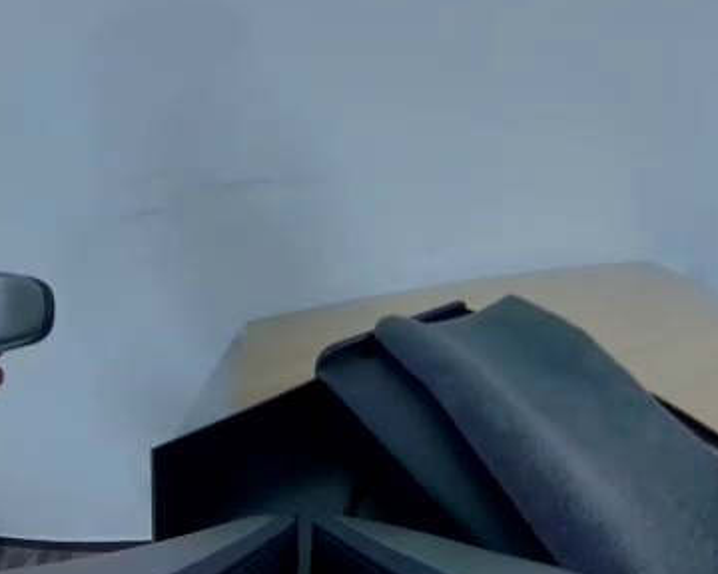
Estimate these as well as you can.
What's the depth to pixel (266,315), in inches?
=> 19.6 inches
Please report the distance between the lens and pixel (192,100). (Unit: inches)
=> 15.1 inches
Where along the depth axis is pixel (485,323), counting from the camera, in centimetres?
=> 19.9 centimetres
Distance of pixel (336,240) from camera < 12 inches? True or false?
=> false
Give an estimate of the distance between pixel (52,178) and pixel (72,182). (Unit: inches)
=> 1.6 inches
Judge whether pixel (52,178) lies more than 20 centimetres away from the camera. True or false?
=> true
